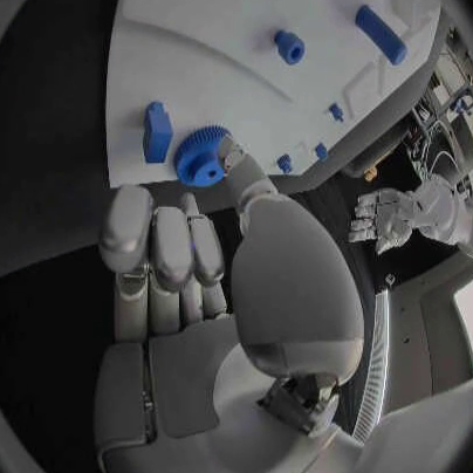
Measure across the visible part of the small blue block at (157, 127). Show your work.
Physical span ~ 3.2 cm
Edges: (157, 102), (157, 163)
Span in pixels = 163 - 102 = 61 px
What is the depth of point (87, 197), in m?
0.126
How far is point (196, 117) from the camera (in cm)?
10.9
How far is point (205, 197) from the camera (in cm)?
24.7
